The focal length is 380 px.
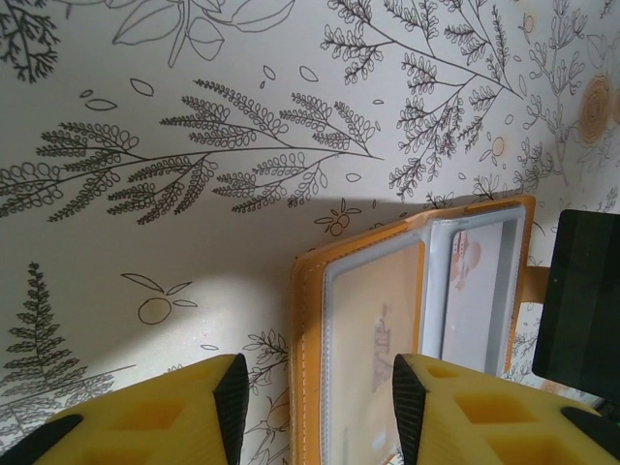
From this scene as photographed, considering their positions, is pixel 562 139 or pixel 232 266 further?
pixel 562 139

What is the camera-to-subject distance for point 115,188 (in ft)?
0.30

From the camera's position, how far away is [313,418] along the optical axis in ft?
0.36

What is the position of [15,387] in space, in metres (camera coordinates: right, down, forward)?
(-0.071, 0.037, 0.089)

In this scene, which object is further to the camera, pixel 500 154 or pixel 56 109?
pixel 500 154

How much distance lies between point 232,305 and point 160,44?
0.243 feet

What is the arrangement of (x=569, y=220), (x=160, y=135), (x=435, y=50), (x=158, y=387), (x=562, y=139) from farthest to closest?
(x=562, y=139) > (x=569, y=220) > (x=435, y=50) > (x=160, y=135) > (x=158, y=387)

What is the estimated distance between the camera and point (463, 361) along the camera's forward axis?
0.589ft

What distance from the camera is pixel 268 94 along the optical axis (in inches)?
4.26

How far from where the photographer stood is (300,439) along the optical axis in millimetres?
112

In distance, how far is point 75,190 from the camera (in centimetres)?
8.7

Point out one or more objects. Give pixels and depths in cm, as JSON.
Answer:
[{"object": "thin black card", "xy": [581, 300], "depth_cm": 17.2}]

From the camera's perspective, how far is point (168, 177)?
9.8 centimetres

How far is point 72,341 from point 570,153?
0.25 metres

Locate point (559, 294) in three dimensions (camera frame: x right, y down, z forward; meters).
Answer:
(0.118, 0.030, 0.179)

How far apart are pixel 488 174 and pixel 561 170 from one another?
71 mm

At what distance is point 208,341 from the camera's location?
0.377 feet
